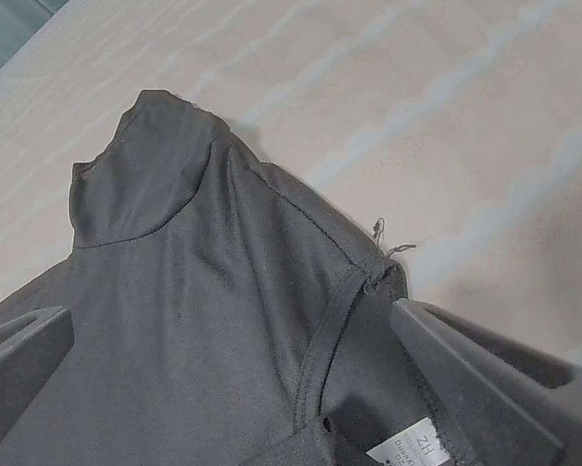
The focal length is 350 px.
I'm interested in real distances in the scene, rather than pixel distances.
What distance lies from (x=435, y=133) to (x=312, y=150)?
2.91 inches

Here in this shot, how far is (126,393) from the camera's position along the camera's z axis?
20.5 cm

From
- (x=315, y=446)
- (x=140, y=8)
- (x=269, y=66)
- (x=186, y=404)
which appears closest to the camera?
(x=315, y=446)

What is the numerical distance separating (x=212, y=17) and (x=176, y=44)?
0.173ft

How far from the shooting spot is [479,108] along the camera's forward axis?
178 mm

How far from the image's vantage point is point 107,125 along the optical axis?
0.348 meters

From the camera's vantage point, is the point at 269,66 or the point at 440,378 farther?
the point at 269,66

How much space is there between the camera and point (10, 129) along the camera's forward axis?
1.781 feet

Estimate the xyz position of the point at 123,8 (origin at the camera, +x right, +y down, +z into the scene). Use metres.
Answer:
(-0.300, -0.401, 0.502)

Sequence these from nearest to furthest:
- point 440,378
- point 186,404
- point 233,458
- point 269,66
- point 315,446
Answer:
1. point 440,378
2. point 315,446
3. point 233,458
4. point 186,404
5. point 269,66

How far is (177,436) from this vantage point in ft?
0.602

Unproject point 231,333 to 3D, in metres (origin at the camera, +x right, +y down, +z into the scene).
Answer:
(-0.031, 0.056, 0.195)

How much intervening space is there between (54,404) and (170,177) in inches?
7.86

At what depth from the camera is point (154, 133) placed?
0.284 metres

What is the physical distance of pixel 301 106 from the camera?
232 mm

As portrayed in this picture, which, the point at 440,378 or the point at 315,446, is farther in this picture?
the point at 315,446

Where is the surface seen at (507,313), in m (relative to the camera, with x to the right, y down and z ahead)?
(0.093, 0.038, 0.147)

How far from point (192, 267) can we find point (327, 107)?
0.136 metres

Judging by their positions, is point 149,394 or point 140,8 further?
point 140,8

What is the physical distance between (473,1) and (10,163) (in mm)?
659

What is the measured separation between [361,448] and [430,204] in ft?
0.379

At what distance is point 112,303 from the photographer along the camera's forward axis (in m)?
0.240

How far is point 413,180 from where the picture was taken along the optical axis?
0.185 meters
